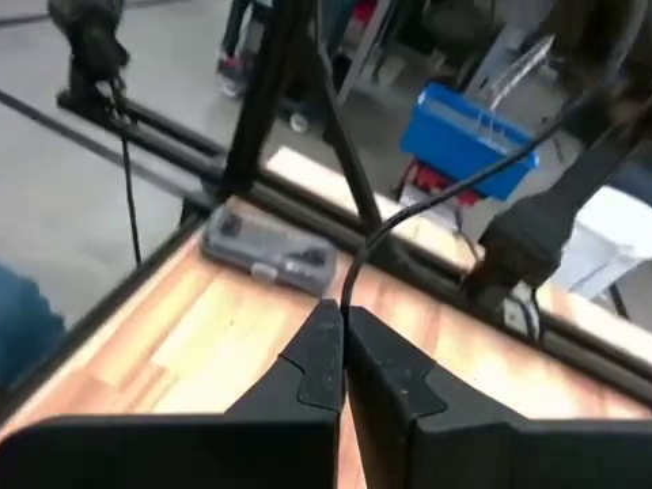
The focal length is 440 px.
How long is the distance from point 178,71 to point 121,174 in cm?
108.0

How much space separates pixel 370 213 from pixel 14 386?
0.399m

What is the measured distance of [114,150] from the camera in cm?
176.4

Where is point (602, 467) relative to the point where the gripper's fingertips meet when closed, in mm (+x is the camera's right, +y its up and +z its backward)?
(18, 0, 72)

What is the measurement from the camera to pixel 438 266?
61.6cm

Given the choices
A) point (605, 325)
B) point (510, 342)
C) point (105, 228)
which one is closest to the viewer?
point (510, 342)

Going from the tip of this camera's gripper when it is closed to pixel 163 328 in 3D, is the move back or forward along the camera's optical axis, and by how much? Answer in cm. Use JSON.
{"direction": "forward", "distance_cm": 29.3}

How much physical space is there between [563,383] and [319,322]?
1.887 feet

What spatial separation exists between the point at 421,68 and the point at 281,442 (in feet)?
10.851

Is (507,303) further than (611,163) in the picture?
Yes

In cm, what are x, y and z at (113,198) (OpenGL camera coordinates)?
(-77.4, 16.6, -155.6)

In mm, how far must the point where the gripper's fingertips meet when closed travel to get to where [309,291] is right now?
401

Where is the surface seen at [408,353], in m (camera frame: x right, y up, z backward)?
(0.014, -0.019, -0.078)

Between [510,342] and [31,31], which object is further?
[31,31]

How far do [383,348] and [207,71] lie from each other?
2835 millimetres

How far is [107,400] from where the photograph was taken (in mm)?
337

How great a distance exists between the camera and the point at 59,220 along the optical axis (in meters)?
1.393

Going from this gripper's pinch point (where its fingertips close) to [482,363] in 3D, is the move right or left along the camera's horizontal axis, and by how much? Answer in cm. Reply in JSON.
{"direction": "right", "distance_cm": 18.2}

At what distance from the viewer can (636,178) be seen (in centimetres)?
235.9

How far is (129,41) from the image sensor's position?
2539 millimetres

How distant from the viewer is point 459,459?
0.048m

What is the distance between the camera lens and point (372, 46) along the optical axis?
233.9 centimetres

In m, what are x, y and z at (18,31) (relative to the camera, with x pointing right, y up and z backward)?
(-1.582, 1.093, -2.161)

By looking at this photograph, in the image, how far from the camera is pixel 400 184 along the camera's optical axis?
2296 millimetres

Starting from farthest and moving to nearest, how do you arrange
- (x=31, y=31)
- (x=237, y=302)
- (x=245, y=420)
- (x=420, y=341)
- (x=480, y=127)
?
1. (x=31, y=31)
2. (x=480, y=127)
3. (x=420, y=341)
4. (x=237, y=302)
5. (x=245, y=420)

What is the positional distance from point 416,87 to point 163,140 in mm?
2355

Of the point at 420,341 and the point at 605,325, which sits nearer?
the point at 420,341
